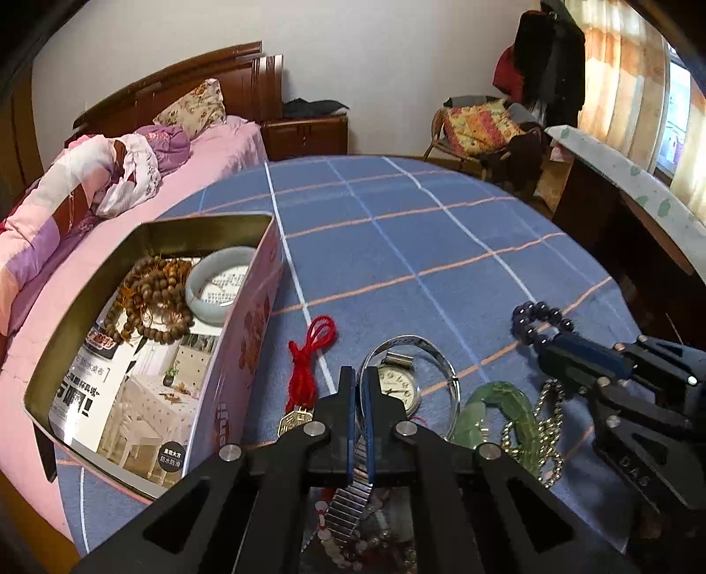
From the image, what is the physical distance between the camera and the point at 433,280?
0.697 feet

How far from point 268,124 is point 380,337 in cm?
170.3

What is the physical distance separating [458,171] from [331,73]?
1.147m

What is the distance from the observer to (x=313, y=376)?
15.6 centimetres

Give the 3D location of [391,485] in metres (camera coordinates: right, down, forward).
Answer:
(0.010, 0.052, 0.065)

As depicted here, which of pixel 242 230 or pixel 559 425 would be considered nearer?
pixel 559 425

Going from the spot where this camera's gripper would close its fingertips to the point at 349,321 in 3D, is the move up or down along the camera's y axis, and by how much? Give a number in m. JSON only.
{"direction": "up", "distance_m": 0.024}

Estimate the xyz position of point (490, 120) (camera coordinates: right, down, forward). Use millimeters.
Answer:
(729, -992, 1078)

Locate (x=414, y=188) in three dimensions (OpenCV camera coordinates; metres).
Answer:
(0.076, -0.147, 0.319)

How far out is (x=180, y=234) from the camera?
0.665ft

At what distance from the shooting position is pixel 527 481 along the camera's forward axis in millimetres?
49

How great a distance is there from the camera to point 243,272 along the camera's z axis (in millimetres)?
210

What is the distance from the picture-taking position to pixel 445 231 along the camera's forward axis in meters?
0.261

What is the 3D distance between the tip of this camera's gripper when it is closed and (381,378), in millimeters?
26

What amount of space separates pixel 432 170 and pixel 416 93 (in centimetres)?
189.5

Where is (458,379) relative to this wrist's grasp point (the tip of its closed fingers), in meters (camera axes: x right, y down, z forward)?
(0.063, 0.011, 0.023)

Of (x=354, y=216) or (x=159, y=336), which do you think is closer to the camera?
(x=159, y=336)

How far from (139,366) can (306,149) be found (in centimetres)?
168.8

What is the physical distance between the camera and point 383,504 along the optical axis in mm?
105

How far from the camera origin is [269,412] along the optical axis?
5.43 inches

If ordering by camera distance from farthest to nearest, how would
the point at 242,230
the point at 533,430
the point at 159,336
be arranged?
the point at 242,230, the point at 159,336, the point at 533,430

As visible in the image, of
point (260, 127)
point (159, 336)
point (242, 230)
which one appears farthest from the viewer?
point (260, 127)

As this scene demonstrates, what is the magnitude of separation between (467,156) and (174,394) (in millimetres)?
1441

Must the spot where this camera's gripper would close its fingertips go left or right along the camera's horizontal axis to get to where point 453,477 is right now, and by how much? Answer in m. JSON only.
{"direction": "right", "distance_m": 0.025}

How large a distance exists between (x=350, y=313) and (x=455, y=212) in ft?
0.629

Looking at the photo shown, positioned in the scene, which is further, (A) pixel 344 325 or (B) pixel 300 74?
(B) pixel 300 74

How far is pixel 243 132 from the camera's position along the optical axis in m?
1.200
